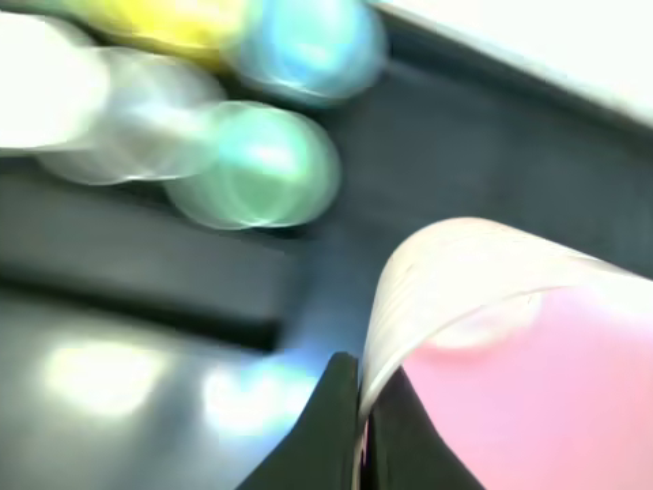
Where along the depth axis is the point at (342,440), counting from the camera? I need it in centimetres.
About 7 centimetres
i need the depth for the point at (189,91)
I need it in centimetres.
About 30 centimetres
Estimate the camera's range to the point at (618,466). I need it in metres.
About 0.12 metres
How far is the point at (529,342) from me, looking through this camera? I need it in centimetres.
About 14 centimetres
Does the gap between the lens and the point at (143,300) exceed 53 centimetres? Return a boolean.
False
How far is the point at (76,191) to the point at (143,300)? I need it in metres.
About 0.10 metres
